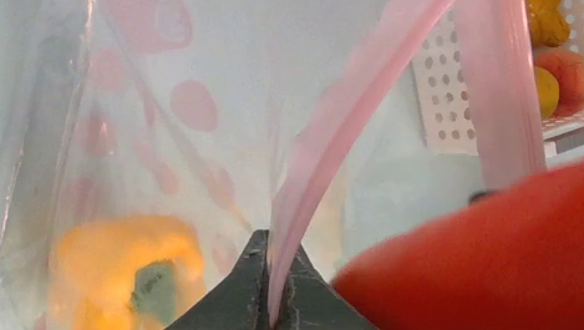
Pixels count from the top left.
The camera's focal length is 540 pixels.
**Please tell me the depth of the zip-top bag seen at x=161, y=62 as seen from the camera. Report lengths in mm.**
~361mm.

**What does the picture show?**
A dark gripper reaches into a clear plastic bag with pink edging and spots, with a yellow-orange item behind the plastic, a blurry red object at the lower right and a white perforated basket at the upper right.

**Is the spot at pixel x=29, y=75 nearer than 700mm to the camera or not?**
Yes.

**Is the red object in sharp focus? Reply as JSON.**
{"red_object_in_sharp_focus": false}

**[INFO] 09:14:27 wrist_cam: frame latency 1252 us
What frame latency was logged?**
1252 us

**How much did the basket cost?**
The photo can't show what the basket cost.

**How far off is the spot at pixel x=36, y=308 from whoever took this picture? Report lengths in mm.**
~316mm.

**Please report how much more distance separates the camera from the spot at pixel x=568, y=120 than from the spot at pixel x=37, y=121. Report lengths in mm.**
~169mm.

